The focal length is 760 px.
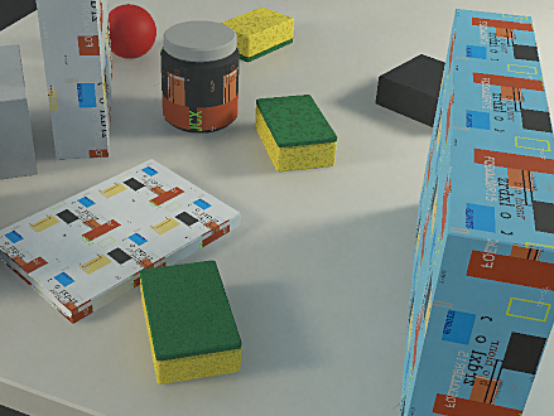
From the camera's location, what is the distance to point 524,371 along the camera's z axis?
403mm

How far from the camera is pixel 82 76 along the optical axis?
694 mm

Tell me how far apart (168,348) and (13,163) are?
0.294m

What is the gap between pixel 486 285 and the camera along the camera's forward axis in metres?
0.377

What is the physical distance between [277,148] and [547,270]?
39.7 centimetres

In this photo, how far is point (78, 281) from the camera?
22.91 inches

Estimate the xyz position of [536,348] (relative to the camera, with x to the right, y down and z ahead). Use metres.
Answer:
(0.129, 0.070, 0.393)

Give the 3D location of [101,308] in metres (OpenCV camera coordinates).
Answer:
(-0.134, 0.077, 0.579)

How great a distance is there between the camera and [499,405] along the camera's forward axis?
421 mm

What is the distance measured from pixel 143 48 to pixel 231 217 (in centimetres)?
34.6

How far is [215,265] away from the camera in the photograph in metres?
0.582

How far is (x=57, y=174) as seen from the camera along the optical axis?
722 mm

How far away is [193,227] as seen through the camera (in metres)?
0.645

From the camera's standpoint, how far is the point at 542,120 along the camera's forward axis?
0.459 metres

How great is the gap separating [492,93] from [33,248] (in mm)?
371

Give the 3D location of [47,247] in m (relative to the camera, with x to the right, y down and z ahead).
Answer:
(-0.187, 0.032, 0.612)
